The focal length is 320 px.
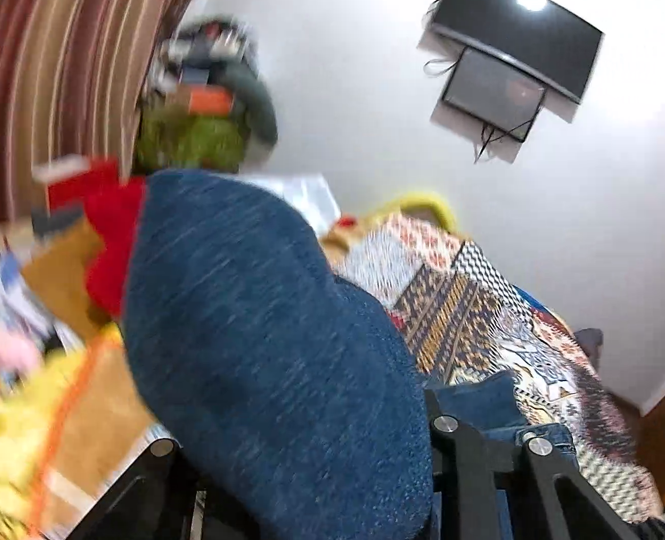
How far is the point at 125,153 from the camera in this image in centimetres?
124.4

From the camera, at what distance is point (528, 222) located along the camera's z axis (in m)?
1.251

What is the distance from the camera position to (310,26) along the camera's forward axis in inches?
48.58

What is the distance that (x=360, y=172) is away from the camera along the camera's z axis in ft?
4.845

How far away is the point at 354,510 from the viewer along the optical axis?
0.050 metres

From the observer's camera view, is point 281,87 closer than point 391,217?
No

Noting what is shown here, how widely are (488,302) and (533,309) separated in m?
0.206

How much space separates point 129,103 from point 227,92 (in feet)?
1.698

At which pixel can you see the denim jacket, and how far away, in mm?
[274, 365], 57 mm

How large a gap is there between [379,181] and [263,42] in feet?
3.324

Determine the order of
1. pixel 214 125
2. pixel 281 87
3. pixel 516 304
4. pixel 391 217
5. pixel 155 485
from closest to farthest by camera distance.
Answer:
1. pixel 155 485
2. pixel 516 304
3. pixel 391 217
4. pixel 214 125
5. pixel 281 87

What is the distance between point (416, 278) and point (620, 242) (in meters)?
1.351

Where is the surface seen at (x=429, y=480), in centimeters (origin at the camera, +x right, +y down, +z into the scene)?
(2.2, 4.9, 5.9)

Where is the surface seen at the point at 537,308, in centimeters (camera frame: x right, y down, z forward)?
(53.8, 9.7, 69.3)

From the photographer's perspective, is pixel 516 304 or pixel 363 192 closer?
pixel 516 304

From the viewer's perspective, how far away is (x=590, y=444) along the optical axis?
32.9 cm

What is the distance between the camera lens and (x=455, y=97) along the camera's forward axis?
43.51 inches

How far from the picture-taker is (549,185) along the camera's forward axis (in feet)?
3.744
